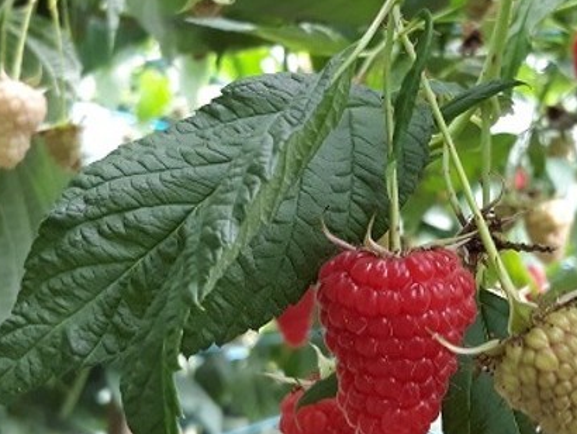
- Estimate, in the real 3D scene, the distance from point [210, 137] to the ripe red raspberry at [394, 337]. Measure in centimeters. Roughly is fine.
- 4 centimeters
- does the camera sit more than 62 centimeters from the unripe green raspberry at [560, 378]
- no
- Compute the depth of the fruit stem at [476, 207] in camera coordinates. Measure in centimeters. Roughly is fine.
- 26 centimeters
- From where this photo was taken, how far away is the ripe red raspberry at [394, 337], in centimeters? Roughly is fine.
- 25 centimeters
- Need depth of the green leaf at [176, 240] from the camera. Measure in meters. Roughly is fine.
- 0.25 meters
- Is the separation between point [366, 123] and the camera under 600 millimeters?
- yes
